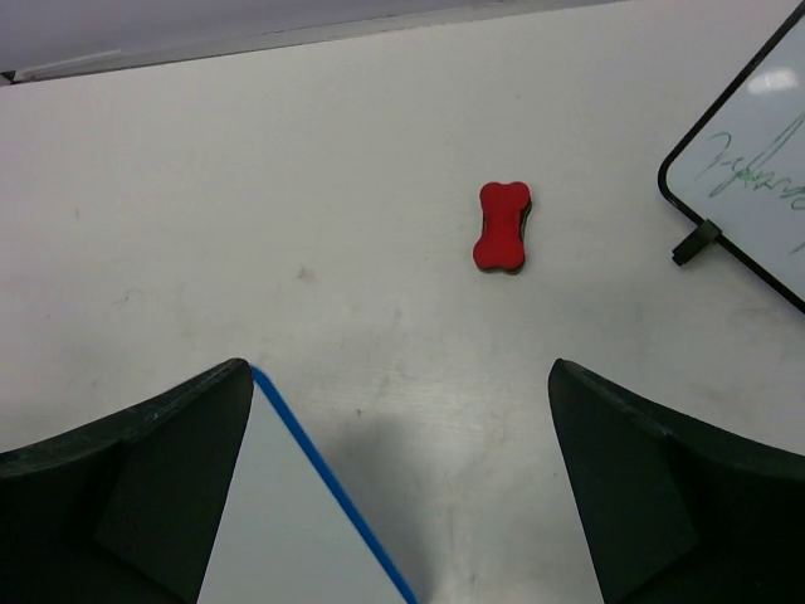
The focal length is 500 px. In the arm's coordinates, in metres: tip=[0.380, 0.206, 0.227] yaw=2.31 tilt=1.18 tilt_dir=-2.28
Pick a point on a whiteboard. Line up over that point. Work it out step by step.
Whiteboard: pixel (733, 175)
Going straight down, the gripper lands at: (485, 415)
Offset right in the image ≈ 0.172 m
Offset up in the image ≈ 0.145 m
Image right, in the arm's axes = (cos(yaw), sin(yaw)) = (cos(2.31), sin(2.31)) = (-0.674, 0.739)
Image up, in the arm's axes = (-sin(yaw), cos(yaw)) = (-0.739, -0.674)
Move = offset right × image right + offset up × image up = 0.172 × (-0.674, 0.739) + 0.145 × (-0.739, -0.674) = (-0.223, 0.029) m
New position = tip + move = (0.380, 0.206) + (-0.223, 0.029) = (0.157, 0.235) m
Distance to move = √((-0.223)² + 0.029²) = 0.225 m
Lined up already (within 0.02 m)? 0.225 ≥ 0.02, so no
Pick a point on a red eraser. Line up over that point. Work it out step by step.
Red eraser: pixel (498, 251)
Going straight down, the gripper lands at: (485, 415)
Offset right in the image ≈ 0.018 m
Offset up in the image ≈ 0.120 m
Image right, in the arm's axes = (cos(yaw), sin(yaw)) = (cos(2.31), sin(2.31)) = (-0.674, 0.739)
Image up, in the arm's axes = (-sin(yaw), cos(yaw)) = (-0.739, -0.674)
Move = offset right × image right + offset up × image up = 0.018 × (-0.674, 0.739) + 0.120 × (-0.739, -0.674) = (-0.101, -0.068) m
New position = tip + move = (0.380, 0.206) + (-0.101, -0.068) = (0.279, 0.138) m
Distance to move = √((-0.101)² + (-0.068)²) = 0.122 m
Lined up already (within 0.02 m)? 0.122 ≥ 0.02, so no
